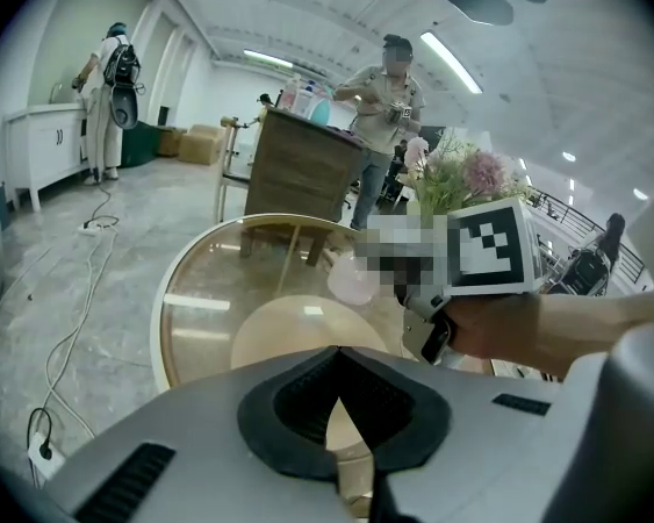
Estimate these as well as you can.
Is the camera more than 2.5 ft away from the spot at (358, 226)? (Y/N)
Y.

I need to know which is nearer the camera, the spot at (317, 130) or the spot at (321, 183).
spot at (317, 130)

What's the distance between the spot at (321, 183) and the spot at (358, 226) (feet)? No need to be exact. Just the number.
3

